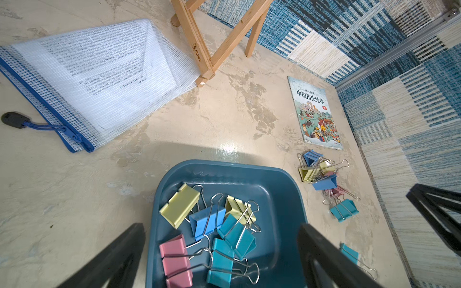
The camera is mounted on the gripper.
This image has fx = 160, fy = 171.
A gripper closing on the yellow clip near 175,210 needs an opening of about 3.2 centimeters.
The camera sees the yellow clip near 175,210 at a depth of 21.6 centimeters.
